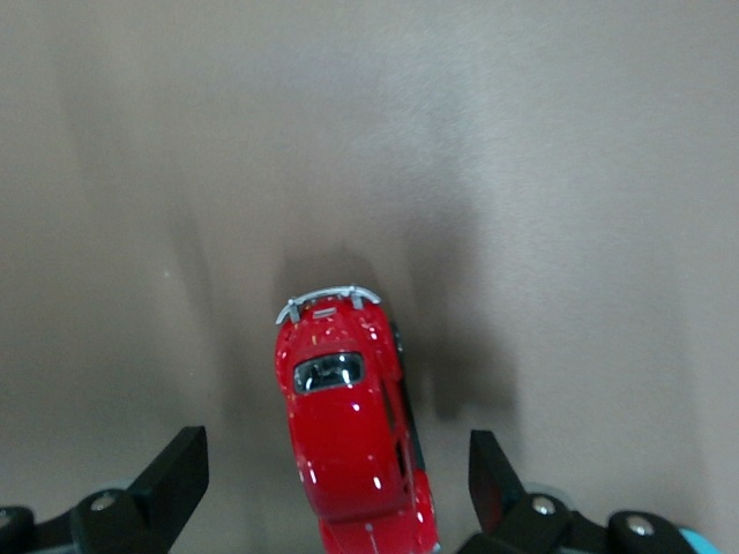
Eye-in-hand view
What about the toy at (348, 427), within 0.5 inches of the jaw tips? no
